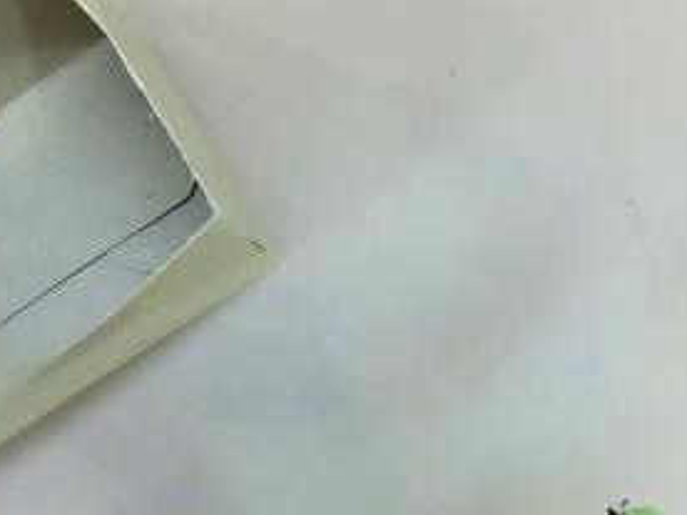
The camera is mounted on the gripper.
Operator: What is the depth value of the spot at pixel (421,361)?
Robot: I'd say 23.9 cm.
Operator: How far is the spot at pixel (484,95) to the spot at pixel (397,324)?
Robot: About 6.8 cm apart.
Operator: How far from the camera would you say the spot at pixel (70,511) is?
Robot: Around 24.1 cm.
Operator: How far would I have to move to get from the spot at pixel (421,361) to the spot at pixel (120,182) in a straight line?
Robot: They're about 9.8 cm apart.
Operator: Depth of the spot at pixel (120,182) from the viewer?
Robot: Somewhere near 25.2 cm.
Operator: In this picture, how far from the camera is the spot at pixel (314,294)?
Robot: Its depth is about 24.4 cm.
Operator: depth of the spot at pixel (397,324)
Robot: I'd estimate 24.1 cm.
Operator: Give the depth of the spot at pixel (621,459) relative to the camera.
Robot: About 23.1 cm from the camera.
